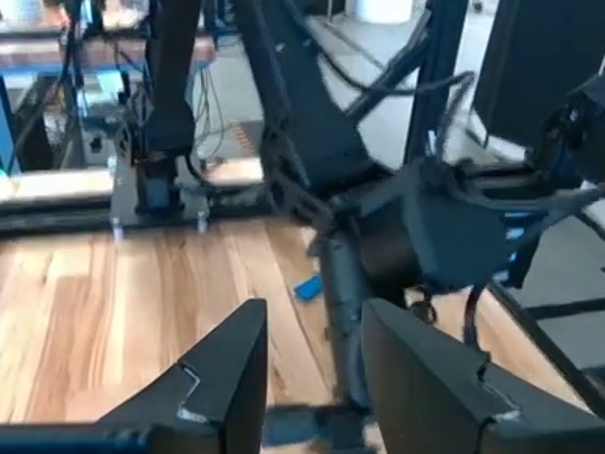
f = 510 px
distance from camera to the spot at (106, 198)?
~681 millimetres

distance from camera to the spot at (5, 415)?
~408 millimetres

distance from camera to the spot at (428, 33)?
~613 millimetres

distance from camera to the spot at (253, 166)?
~771 millimetres

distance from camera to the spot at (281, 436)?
~295 millimetres

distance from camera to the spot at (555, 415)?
~62 millimetres

